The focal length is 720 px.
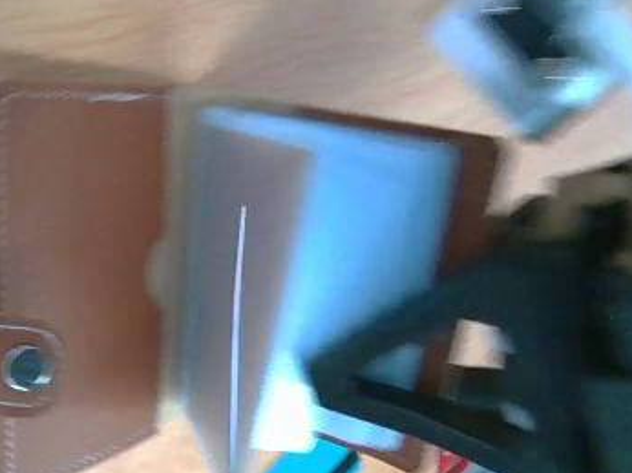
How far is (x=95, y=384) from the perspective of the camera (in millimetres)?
190

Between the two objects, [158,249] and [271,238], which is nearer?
[271,238]

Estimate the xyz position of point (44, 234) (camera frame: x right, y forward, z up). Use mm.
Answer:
(-66, 169, 1)

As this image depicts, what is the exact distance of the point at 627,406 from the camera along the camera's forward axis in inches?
5.56

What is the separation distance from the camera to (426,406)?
0.201m

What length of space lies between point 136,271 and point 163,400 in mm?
47

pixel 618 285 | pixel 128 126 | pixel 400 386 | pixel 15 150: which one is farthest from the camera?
pixel 400 386

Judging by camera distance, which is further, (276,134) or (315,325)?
(315,325)

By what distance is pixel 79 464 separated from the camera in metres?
0.194

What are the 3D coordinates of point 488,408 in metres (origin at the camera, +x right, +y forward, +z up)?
(0.048, 0.205, -0.048)

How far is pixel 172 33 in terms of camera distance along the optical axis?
7.69 inches

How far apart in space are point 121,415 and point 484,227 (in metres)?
0.113

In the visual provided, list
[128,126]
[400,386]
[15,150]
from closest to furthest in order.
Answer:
1. [15,150]
2. [128,126]
3. [400,386]

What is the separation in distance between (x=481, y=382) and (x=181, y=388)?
90 millimetres

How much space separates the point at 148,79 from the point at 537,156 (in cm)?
27.4

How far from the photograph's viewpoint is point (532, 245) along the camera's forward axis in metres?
0.167

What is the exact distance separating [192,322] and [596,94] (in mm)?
121

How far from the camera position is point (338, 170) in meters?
0.185

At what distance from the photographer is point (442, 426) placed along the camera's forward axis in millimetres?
192

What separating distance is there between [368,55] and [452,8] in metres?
0.107

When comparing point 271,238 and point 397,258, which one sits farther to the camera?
point 397,258

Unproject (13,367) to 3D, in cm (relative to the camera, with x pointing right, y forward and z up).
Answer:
(-6.5, 14.5, -2.8)

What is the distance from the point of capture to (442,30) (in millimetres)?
165
